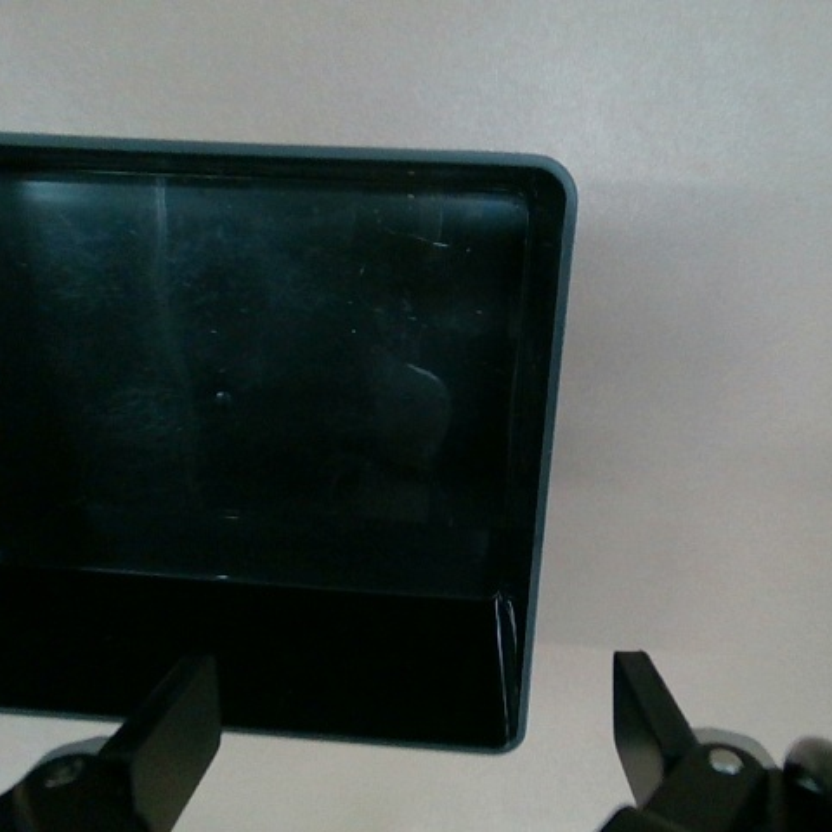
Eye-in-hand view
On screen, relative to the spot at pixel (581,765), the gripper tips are higher.
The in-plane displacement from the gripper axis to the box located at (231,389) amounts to 4 inches left and 2 inches up.
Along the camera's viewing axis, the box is 14 inches out.
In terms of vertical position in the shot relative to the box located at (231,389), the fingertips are further down.
